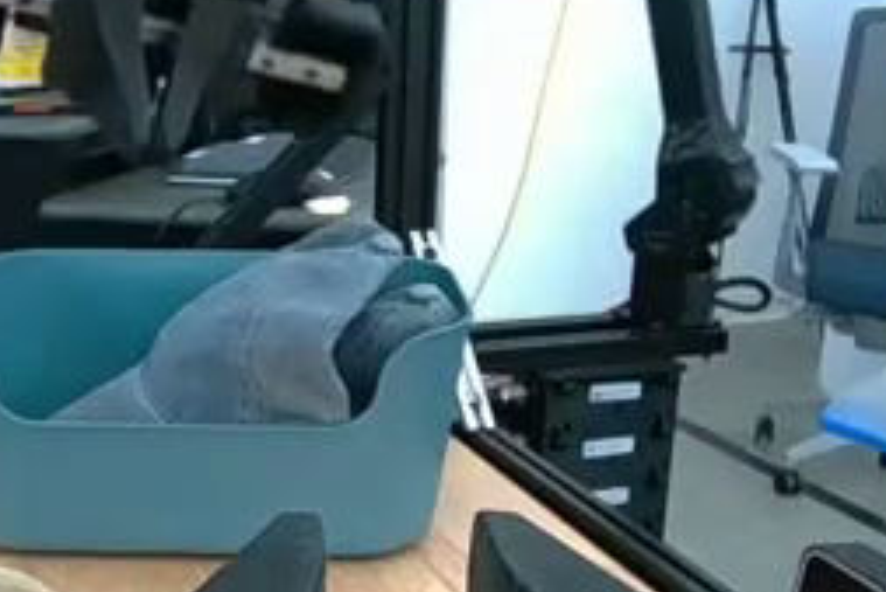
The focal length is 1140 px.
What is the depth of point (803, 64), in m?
3.529
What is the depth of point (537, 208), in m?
3.558
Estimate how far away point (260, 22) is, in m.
0.466
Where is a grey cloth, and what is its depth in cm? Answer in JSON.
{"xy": [271, 355], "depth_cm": 51.0}
